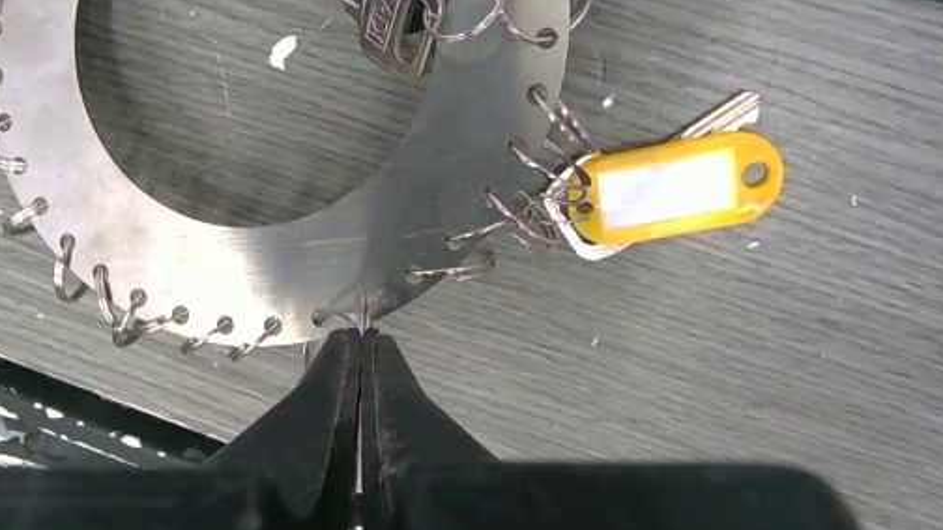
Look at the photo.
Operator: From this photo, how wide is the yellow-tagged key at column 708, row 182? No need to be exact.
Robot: 2 centimeters.
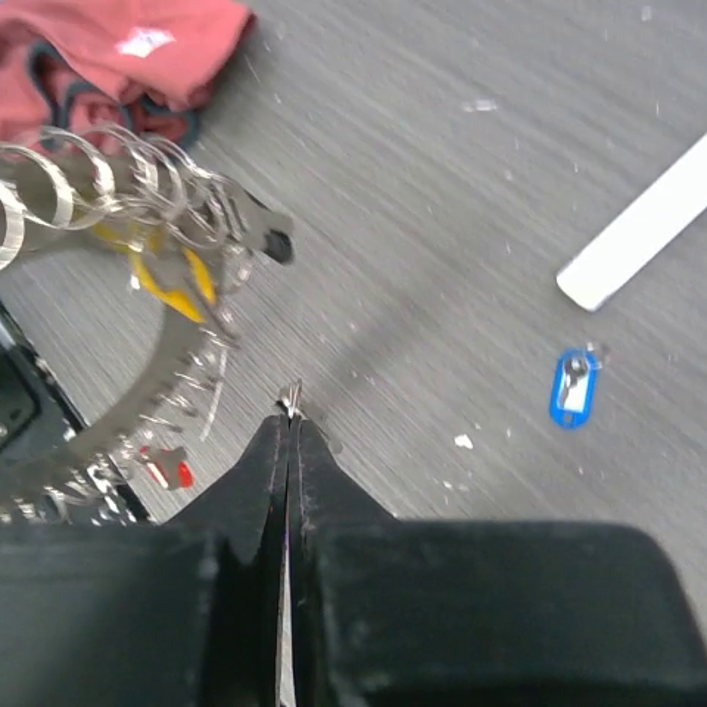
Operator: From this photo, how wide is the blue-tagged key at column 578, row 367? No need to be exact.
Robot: 2 centimeters.
